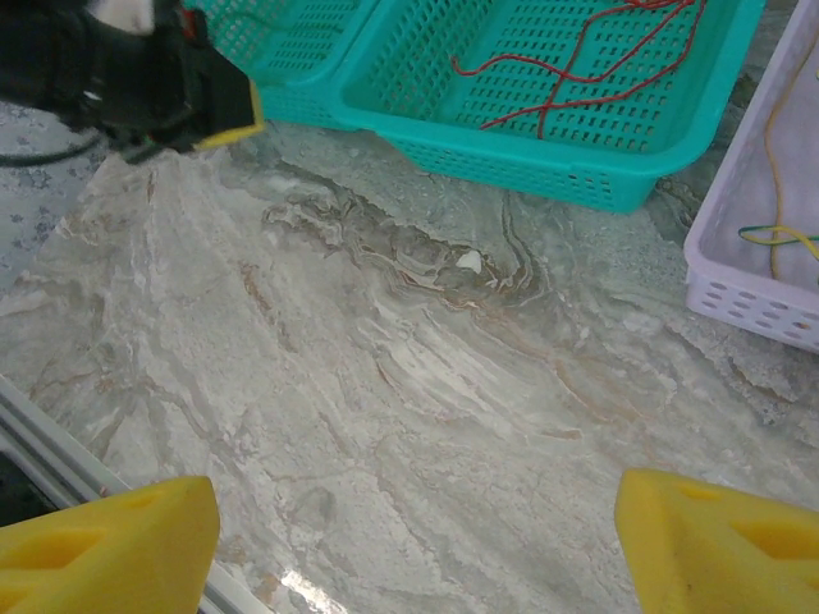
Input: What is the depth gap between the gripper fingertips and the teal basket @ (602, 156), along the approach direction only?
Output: 8.4 inches
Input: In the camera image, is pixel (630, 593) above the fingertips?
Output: No
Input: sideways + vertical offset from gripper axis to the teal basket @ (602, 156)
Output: Right by 4.1 inches / up by 1.2 inches
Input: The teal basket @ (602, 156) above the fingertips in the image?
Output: Yes
